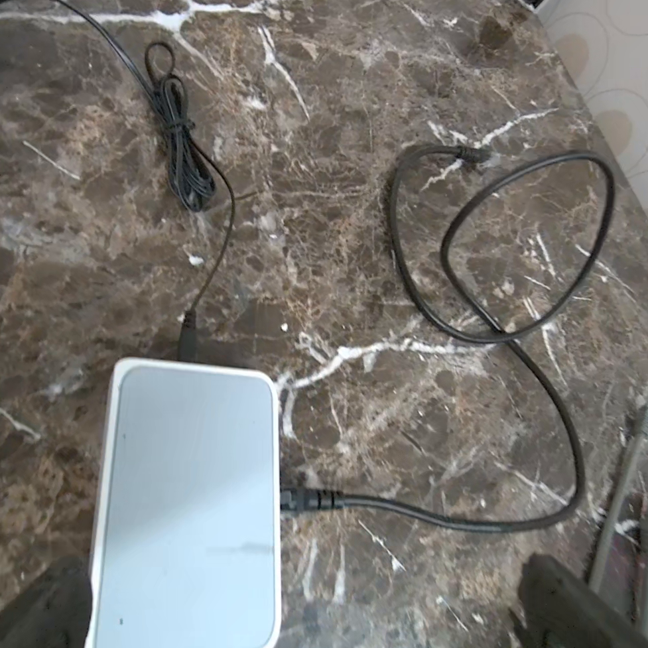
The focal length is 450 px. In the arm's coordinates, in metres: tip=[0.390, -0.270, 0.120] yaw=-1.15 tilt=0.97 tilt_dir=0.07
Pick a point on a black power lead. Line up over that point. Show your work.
Black power lead: at (300, 501)
Where the gripper would land: (193, 566)
Error right in the picture ~ 0.049 m
Error up in the picture ~ 0.023 m
Picture right, in the arm's axes = (cos(yaw), sin(yaw)) = (cos(-1.15), sin(-1.15)) = (0.408, -0.913)
Picture up, in the arm's axes = (-sin(yaw), cos(yaw)) = (0.913, 0.408)
Move = error right * picture right + error up * picture up = 0.049 * (0.408, -0.913) + 0.023 * (0.913, 0.408) = (0.041, -0.035) m
Goal = tip + move = (0.390, -0.270) + (0.041, -0.035) = (0.431, -0.305) m
Distance to move = sqrt(0.041**2 + (-0.035)**2) = 0.054 m
Lined up before the move (within 0.02 m)? 0.054 >= 0.02, so no
